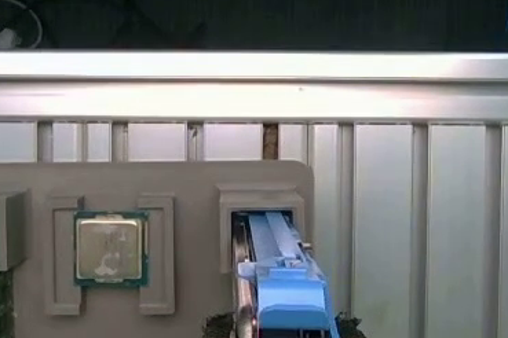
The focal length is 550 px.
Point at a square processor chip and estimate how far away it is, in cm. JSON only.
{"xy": [110, 248], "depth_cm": 26.6}
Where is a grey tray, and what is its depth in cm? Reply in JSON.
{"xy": [187, 188], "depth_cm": 27.9}
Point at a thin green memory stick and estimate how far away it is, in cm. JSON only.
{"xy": [2, 312], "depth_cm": 26.3}
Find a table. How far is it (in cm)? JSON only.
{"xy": [489, 245], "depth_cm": 28.9}
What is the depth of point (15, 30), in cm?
109.4
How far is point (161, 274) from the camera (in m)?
0.270
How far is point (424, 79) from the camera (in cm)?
28.6
